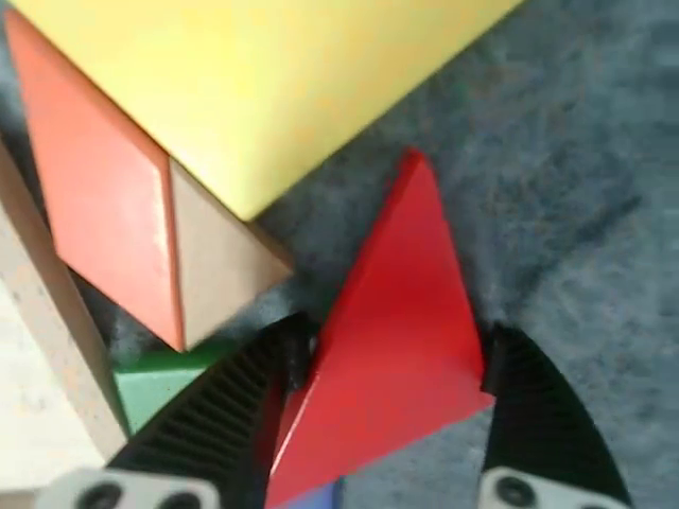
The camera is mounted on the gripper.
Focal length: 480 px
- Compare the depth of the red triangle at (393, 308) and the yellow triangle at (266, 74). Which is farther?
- The red triangle is further.
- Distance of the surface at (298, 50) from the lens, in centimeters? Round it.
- Maybe 8cm.
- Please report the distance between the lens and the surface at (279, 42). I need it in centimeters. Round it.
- Depth: 8cm.
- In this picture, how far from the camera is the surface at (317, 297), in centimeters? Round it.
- Depth: 11cm.
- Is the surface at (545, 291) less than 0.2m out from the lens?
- Yes
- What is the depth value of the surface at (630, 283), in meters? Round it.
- 0.10m, roughly.
